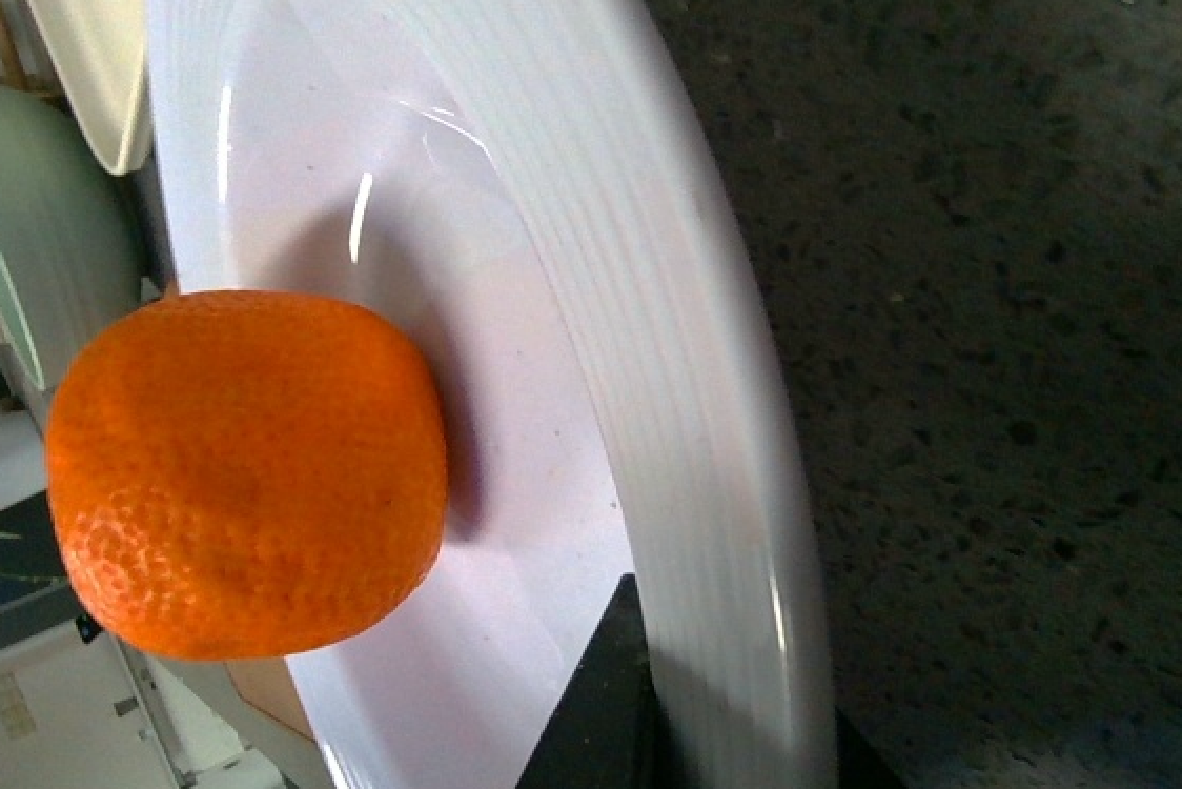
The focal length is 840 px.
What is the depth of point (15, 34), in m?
0.416
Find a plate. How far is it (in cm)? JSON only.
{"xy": [425, 120], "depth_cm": 13.1}
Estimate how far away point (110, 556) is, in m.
0.125
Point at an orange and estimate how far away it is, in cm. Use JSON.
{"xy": [247, 447], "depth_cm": 13.0}
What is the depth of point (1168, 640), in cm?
8.3
